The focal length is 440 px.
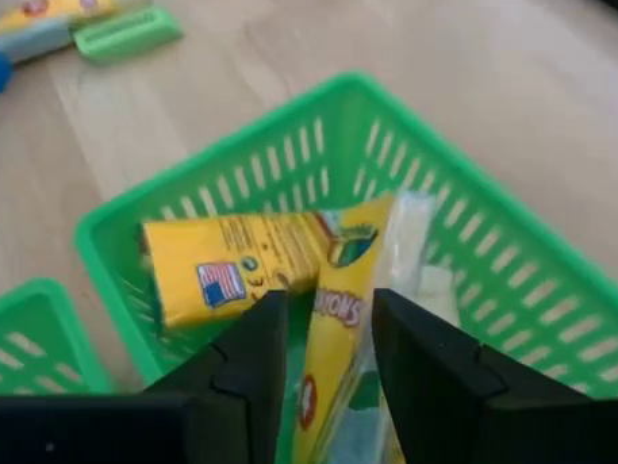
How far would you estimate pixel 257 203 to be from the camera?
0.529 ft

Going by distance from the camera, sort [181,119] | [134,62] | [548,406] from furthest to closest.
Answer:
[134,62], [181,119], [548,406]

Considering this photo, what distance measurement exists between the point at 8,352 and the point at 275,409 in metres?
0.092

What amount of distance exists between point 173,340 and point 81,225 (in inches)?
1.75

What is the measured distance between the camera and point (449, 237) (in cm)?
15.6

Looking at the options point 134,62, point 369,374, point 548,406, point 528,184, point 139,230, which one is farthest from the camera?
point 134,62

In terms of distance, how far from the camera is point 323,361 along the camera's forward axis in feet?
0.385

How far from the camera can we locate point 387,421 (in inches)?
4.32

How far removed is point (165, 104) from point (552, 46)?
214 millimetres

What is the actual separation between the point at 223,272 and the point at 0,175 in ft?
0.502

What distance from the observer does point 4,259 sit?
0.186 metres

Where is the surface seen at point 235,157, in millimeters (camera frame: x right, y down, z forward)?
(-25, -25, 146)

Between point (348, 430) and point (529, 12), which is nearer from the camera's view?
point (348, 430)

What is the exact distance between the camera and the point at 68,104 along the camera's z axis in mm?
231

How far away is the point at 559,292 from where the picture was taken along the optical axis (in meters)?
0.129

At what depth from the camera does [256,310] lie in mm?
90

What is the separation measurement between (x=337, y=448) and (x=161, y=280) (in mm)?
66

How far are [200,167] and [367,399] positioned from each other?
0.085 m

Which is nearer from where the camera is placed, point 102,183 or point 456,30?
point 102,183

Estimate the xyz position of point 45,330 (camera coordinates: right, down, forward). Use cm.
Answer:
(-7.7, 2.9, 12.4)

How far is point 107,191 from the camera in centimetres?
20.3

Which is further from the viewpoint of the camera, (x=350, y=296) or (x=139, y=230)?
(x=139, y=230)

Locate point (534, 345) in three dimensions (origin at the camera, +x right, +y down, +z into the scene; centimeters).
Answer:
(7.3, 3.7, 14.6)
